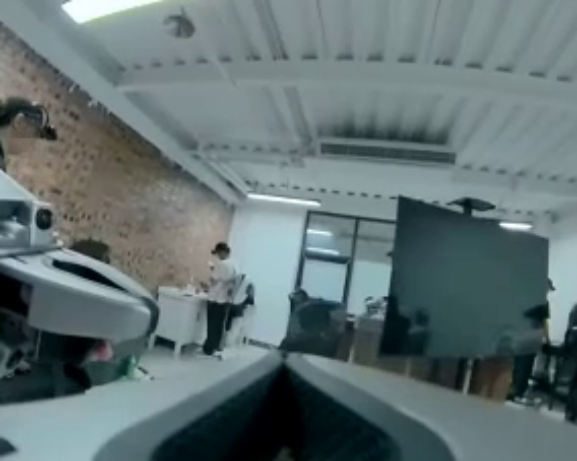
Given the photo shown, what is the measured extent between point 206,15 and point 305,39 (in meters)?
0.77

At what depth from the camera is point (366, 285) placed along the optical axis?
438.9 centimetres

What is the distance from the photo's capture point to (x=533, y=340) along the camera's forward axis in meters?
1.56

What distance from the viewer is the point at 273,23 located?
1.89 m

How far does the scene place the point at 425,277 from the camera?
1343 mm

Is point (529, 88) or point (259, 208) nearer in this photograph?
point (529, 88)

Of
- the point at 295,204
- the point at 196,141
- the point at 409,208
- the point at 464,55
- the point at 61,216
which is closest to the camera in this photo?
the point at 409,208

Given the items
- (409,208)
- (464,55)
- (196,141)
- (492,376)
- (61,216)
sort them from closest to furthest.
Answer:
(409,208), (492,376), (464,55), (61,216), (196,141)

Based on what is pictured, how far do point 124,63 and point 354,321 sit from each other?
3084 millimetres

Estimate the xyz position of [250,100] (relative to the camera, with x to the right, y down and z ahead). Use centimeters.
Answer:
(-38.4, -132.1, 292.6)

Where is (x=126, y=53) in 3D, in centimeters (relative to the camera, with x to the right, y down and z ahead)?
(-153.3, -163.5, 239.0)

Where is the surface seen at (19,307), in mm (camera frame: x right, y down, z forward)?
(-171, 54, 158)

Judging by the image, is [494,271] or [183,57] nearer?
[494,271]

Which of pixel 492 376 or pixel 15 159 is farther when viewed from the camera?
pixel 15 159

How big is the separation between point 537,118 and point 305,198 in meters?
3.11

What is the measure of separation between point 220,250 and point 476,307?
3348 millimetres

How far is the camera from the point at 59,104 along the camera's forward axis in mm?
2098

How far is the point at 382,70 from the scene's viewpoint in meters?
2.08

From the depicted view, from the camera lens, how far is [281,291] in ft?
15.31

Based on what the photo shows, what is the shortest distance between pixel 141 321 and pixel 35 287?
69 mm

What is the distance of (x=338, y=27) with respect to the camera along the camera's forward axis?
1840mm

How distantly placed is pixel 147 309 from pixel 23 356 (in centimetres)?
11.2

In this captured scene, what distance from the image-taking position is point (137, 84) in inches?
101.02
